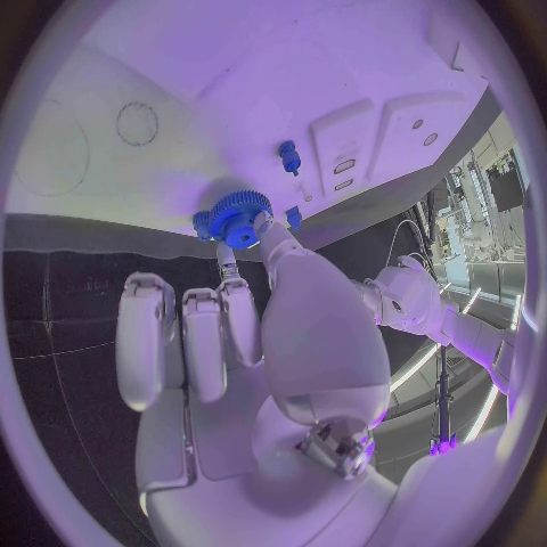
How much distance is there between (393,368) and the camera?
99.6cm

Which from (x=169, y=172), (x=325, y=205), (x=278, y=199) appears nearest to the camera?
(x=169, y=172)

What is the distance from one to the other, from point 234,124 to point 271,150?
38mm

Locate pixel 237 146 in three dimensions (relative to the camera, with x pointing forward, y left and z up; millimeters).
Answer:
(92, 21, 71)

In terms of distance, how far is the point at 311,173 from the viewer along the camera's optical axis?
0.145m

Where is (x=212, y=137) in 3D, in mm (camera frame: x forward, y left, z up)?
(78, 35, 68)

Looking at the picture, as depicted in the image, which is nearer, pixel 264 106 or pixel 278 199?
pixel 264 106

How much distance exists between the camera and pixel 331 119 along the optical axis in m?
0.084

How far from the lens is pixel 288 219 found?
21.0 centimetres

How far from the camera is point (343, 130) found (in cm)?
9.1

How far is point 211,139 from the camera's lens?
0.079m

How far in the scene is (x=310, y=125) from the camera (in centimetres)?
9.0

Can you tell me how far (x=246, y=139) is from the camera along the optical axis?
0.090 metres

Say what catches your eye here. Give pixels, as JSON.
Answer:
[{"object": "blue gear", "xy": [239, 215]}]

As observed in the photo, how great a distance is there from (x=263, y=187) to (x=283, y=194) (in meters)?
0.032

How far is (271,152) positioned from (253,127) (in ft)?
0.092

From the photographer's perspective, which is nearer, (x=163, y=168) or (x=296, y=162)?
(x=163, y=168)

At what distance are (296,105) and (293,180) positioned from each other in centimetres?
7.8
